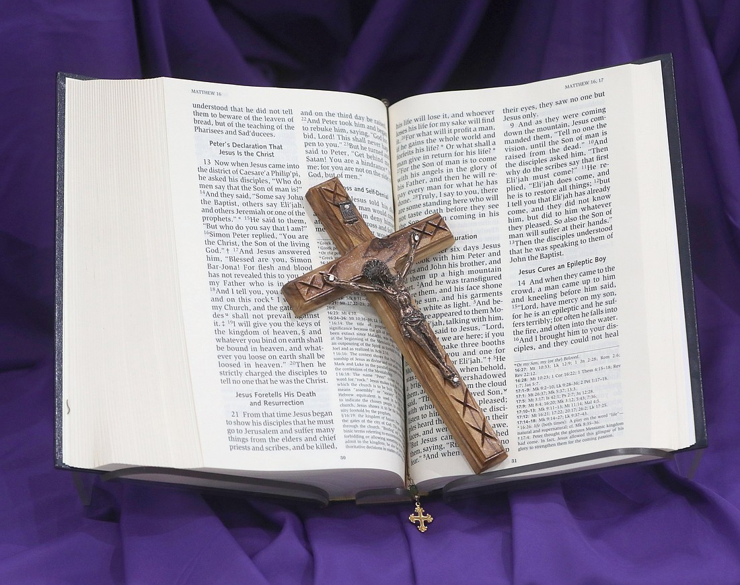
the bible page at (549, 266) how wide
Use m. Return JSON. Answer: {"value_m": 0.14}
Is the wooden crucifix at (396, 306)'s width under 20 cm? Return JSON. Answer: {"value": true}
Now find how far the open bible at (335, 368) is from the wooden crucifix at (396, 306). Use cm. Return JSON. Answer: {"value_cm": 5}
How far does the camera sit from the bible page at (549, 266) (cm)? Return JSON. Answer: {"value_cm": 80}
